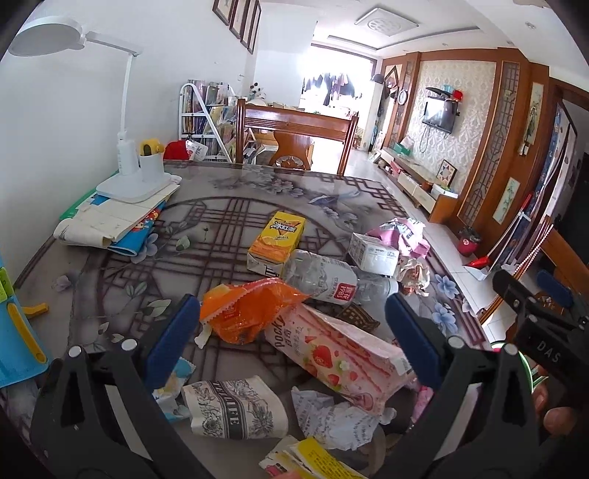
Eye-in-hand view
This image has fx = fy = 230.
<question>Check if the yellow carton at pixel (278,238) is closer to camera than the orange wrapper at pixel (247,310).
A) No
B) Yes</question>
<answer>A) No</answer>
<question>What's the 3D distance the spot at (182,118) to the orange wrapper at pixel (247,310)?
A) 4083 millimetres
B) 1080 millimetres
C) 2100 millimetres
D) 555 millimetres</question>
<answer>B) 1080 millimetres</answer>
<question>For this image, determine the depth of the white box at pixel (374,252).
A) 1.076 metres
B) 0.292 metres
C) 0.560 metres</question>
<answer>B) 0.292 metres</answer>
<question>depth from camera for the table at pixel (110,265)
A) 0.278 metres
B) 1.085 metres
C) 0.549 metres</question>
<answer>A) 0.278 metres</answer>
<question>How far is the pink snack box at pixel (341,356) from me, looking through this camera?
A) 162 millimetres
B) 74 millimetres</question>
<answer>A) 162 millimetres</answer>
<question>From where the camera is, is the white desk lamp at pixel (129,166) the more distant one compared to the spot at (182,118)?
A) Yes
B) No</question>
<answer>B) No</answer>
